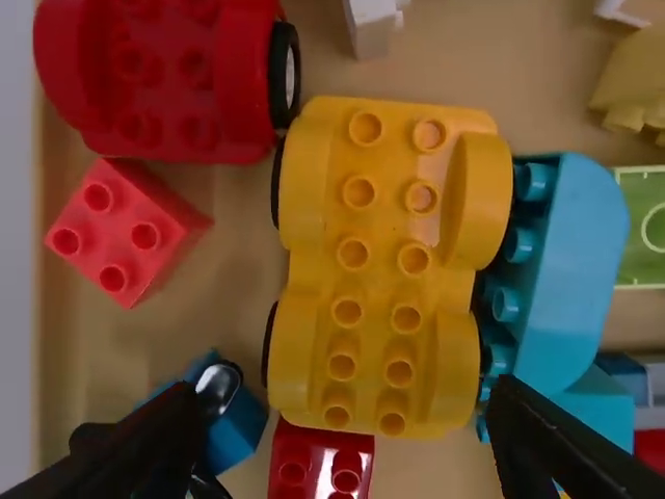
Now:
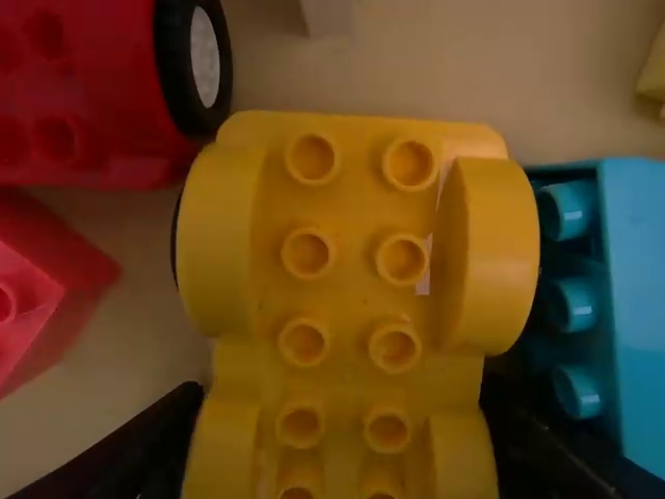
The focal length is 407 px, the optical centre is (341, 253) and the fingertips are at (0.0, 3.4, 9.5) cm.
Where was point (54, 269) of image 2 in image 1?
[177, 217]
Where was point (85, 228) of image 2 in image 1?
[189, 195]
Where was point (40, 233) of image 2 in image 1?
[162, 193]
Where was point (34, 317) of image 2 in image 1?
[165, 249]
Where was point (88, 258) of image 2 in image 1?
[192, 213]
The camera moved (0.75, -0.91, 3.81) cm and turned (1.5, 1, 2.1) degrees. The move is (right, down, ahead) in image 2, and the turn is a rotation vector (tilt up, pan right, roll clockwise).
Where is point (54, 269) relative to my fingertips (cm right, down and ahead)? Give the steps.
Match in image 1: (177, 217)
Lens distortion: small
Without the rotation = (177, 217) rotated by (-1.5, -1, -2.1) degrees = (168, 234)
Parallax in x = 168 - 54 = 114 px
Pixels from centre = 168 - 341 = -173 px
Depth = (focal length × move right - pixels from centre × move ahead) / parallax = (407 × 0.75 - (-173) × 3.81) / 114 = (305.25 - (-659.13)) / 114 = 964.38 / 114 = 8.5 cm
Right of the camera = (x - centre x) × depth / focal length = (54 - 341) × 8.5 / 407 = -6.0 cm
Down from the camera = (y - centre y) × depth / focal length = (269 - 253) × 8.5 / 407 = 0.3 cm
Offset = (right, down, depth) - fingertips = (-6.0, 0.3, 8.5) - (0.0, 3.4, 9.5) = (-6.0, -3.1, -1.0) cm
Is that point where the fingertips would close? no
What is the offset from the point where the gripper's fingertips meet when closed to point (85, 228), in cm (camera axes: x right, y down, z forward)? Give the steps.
Match in image 1: (189, 195)
Lens distortion: small
Without the rotation = (189, 195) rotated by (-1.5, -1, -2.1) degrees = (180, 211)
Parallax in x = 180 - 85 = 95 px
Pixels from centre = 180 - 341 = -161 px
Depth = (focal length × move right - pixels from centre × move ahead) / parallax = (407 × 0.75 - (-161) × 3.81) / 95 = (305.25 - (-613.41)) / 95 = 918.66 / 95 = 9.7 cm
Right of the camera = (x - centre x) × depth / focal length = (85 - 341) × 9.7 / 407 = -6.1 cm
Down from the camera = (y - centre y) × depth / focal length = (228 - 253) × 9.7 / 407 = -0.6 cm
Offset = (right, down, depth) - fingertips = (-6.1, -0.6, 9.7) - (0.0, 3.4, 9.5) = (-6.1, -4.0, 0.2) cm
Is that point where the fingertips would close? no
